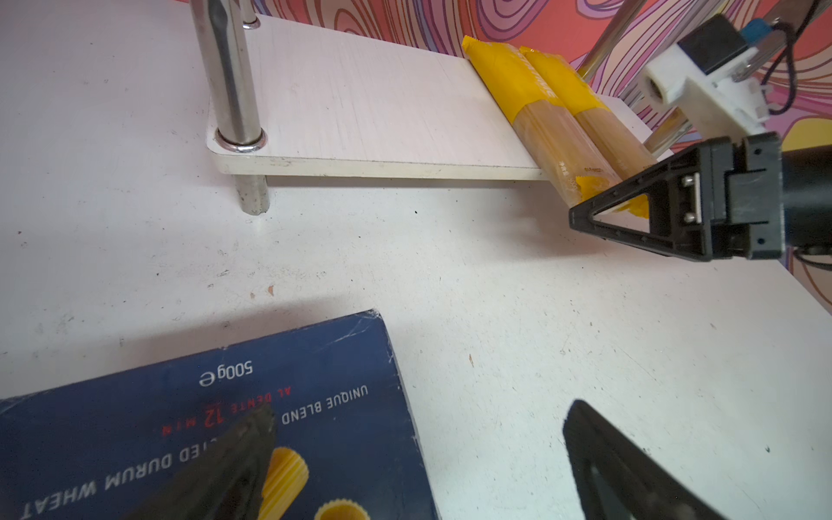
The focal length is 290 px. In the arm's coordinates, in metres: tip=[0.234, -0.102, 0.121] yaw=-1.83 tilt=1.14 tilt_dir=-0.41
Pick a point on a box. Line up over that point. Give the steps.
Box: pixel (315, 382)
Where the gripper would land: (387, 440)
Error right in the image ≈ -0.034 m
Error up in the image ≈ 0.019 m
Image right, in the arm's axes = (cos(yaw), sin(yaw)) = (cos(-1.83), sin(-1.83)) = (-0.256, -0.967)
Image up, in the arm's axes = (-sin(yaw), cos(yaw)) = (0.967, -0.256)
Move = error right * image right + error up * image up = -0.034 * (-0.256, -0.967) + 0.019 * (0.967, -0.256) = (0.027, 0.028) m
Goal = tip + move = (0.234, -0.102) + (0.027, 0.028) = (0.261, -0.074) m
Distance to move = sqrt(0.027^2 + 0.028^2) = 0.039 m
Already lined up (within 0.02 m)? 0.039 >= 0.02, so no
